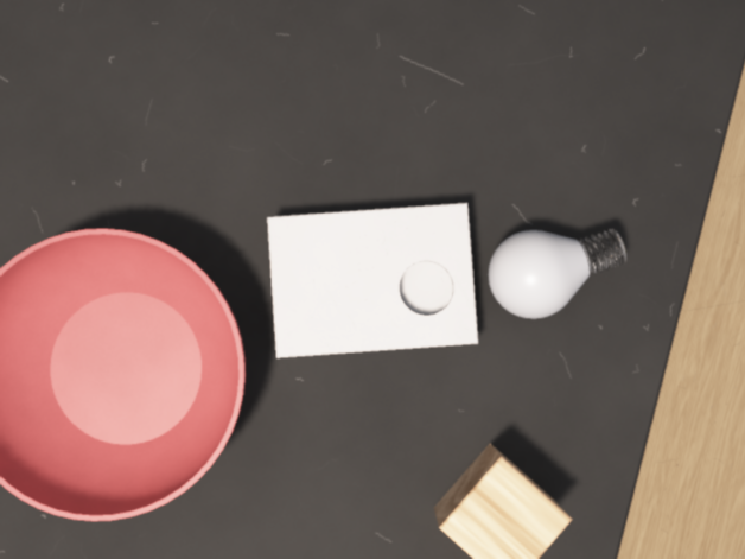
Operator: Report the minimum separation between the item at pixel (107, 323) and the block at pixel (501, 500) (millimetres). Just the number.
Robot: 92
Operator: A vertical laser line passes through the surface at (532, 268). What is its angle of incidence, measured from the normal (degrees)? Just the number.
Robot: 12
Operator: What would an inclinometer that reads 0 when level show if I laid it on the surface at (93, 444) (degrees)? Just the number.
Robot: 38
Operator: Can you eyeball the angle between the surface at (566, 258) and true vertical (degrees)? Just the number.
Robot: 56
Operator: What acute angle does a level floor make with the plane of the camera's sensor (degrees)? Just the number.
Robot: 2
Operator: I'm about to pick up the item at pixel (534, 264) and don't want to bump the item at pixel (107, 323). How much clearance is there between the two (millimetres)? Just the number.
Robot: 107
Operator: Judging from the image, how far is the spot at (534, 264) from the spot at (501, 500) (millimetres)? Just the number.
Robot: 96
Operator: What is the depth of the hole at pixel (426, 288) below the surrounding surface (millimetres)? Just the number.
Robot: 8
